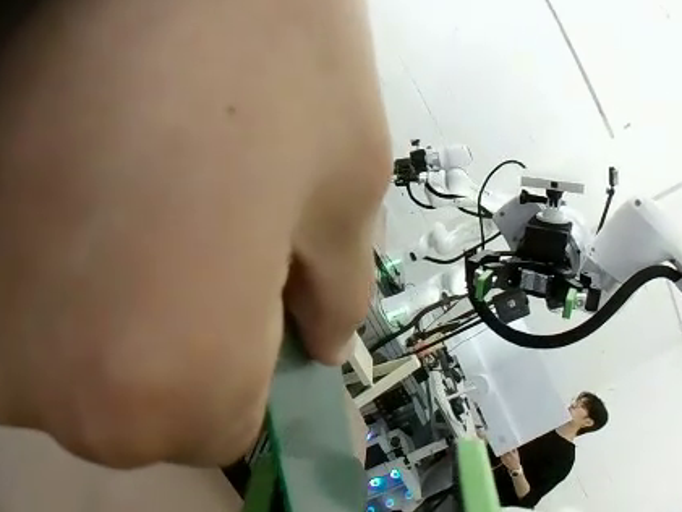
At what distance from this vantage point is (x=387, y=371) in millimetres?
2099

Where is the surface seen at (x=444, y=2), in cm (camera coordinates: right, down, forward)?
(69.5, -175.3, 375.3)

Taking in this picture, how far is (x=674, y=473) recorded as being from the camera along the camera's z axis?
3.254m

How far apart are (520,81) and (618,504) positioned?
2955 millimetres

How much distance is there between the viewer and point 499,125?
3.988 meters

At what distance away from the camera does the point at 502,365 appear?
8.241ft

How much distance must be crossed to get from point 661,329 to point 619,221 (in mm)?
4391

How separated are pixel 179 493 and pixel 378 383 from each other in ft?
5.620

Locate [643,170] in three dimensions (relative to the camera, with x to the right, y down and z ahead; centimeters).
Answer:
(228.4, -69.0, 403.7)

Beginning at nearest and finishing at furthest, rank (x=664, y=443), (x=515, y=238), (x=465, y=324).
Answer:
(x=515, y=238)
(x=465, y=324)
(x=664, y=443)

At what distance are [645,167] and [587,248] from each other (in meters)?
3.919

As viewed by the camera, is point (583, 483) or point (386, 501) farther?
point (583, 483)

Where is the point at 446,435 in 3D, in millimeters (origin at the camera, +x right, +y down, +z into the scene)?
(493, 830, 2624)

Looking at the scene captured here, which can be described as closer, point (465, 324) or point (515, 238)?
point (515, 238)

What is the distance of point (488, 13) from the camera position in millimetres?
3763

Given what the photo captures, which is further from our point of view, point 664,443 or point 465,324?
point 664,443

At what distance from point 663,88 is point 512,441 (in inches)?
118.65

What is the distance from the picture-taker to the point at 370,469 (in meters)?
2.724

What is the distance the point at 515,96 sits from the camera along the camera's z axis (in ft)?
12.872

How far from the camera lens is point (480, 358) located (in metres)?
2.547

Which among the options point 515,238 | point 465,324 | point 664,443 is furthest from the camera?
point 664,443

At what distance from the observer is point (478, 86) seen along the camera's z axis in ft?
12.839

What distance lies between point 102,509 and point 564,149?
4208mm
